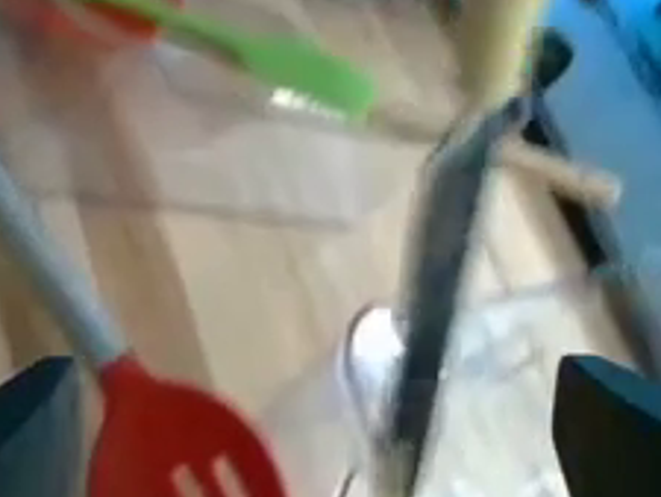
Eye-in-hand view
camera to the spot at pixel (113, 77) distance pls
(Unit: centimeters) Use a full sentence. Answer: Relative to the camera, the spot at pixel (113, 77) sits at a depth of 45.7 cm.
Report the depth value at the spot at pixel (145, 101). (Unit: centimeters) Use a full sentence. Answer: The depth of the spot at pixel (145, 101) is 46.3 cm.
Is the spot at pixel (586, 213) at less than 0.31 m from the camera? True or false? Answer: false
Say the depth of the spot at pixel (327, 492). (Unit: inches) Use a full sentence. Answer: Along the camera's viewing axis, the spot at pixel (327, 492) is 16.3 in out.
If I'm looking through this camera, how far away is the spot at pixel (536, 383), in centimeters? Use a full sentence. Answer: From the lens, the spot at pixel (536, 383) is about 54.3 cm away.
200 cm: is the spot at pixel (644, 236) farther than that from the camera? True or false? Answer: true
